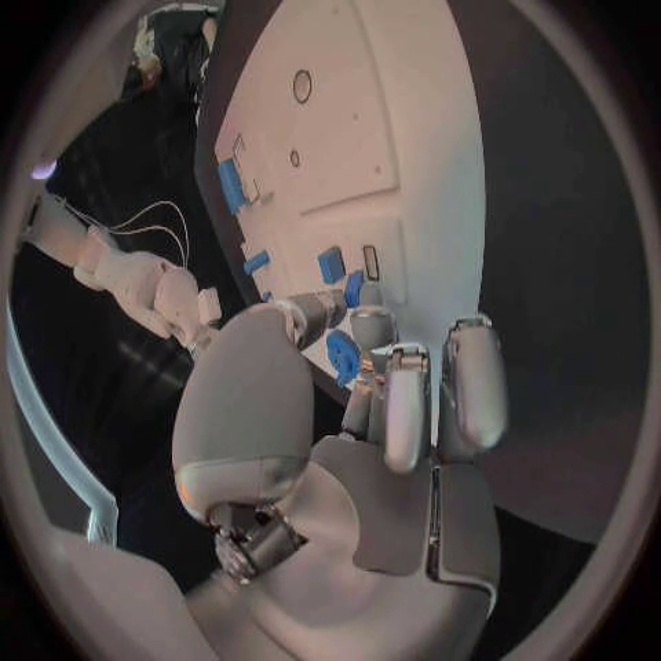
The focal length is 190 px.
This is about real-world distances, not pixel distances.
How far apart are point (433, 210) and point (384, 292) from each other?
0.207 feet

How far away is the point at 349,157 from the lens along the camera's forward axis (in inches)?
4.12

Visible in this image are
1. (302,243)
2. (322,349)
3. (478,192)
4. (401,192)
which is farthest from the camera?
(322,349)

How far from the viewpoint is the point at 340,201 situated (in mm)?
134

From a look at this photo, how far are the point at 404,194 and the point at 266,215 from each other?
193 mm

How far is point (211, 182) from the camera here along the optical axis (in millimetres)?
359

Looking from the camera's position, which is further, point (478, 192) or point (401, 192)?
point (401, 192)

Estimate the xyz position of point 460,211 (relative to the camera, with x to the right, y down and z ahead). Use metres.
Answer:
(0.072, -0.053, 0.081)

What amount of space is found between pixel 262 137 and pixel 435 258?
0.198 meters

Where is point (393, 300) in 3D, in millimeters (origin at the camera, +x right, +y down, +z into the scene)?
(48, -18, 142)

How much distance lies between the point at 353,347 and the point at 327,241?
0.331 feet

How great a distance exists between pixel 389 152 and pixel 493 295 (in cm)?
9.4

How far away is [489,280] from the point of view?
0.086m

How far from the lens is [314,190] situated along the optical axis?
14.1 centimetres

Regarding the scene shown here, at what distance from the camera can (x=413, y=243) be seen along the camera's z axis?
11.1 cm

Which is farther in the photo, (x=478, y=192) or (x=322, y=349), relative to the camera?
(x=322, y=349)

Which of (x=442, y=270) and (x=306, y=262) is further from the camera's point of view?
(x=306, y=262)

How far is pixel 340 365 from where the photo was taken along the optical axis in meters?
0.236

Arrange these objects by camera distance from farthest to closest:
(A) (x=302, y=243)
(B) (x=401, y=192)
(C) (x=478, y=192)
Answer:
(A) (x=302, y=243) → (B) (x=401, y=192) → (C) (x=478, y=192)

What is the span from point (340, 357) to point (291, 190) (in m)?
0.163

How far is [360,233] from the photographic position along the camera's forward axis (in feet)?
0.440

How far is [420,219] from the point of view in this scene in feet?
0.329

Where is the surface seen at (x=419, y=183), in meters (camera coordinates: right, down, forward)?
(0.051, -0.069, 0.090)
